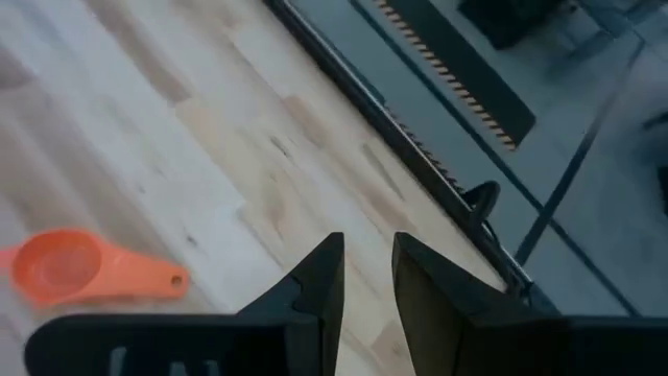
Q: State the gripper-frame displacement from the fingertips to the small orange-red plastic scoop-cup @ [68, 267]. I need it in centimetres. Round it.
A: Left 25 cm, then down 11 cm, then forward 15 cm
